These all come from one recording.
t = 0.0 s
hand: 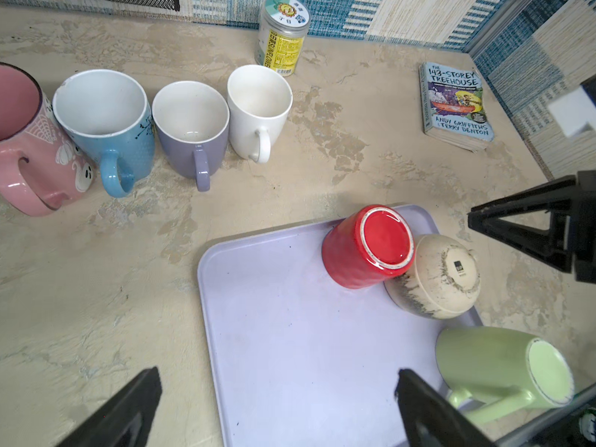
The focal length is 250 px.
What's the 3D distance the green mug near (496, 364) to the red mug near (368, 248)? 18.1 cm
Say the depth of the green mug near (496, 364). 29.5 cm
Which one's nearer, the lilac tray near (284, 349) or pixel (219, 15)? The lilac tray near (284, 349)
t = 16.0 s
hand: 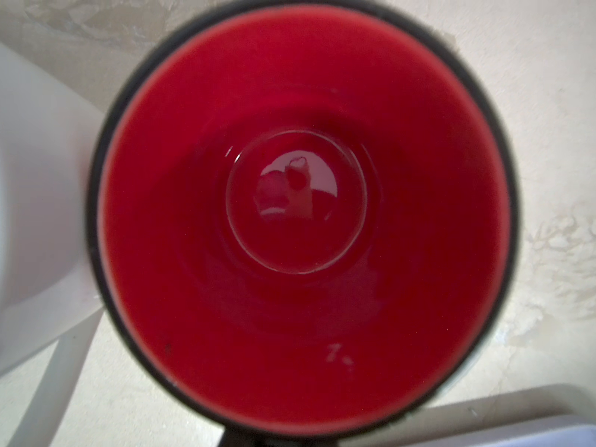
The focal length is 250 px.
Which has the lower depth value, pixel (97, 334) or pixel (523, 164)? Pixel (97, 334)
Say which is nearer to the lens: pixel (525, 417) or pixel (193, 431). Pixel (193, 431)
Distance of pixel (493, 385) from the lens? 16.6 cm
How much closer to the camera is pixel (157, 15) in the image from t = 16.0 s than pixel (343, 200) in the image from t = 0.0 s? 28.5 cm
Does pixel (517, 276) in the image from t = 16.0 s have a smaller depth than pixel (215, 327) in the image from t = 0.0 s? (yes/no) Yes
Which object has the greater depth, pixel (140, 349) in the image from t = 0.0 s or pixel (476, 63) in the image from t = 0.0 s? Pixel (476, 63) in the image from t = 0.0 s
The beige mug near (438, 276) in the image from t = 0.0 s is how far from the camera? 30.4 cm
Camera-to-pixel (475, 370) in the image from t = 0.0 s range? 31.5 cm
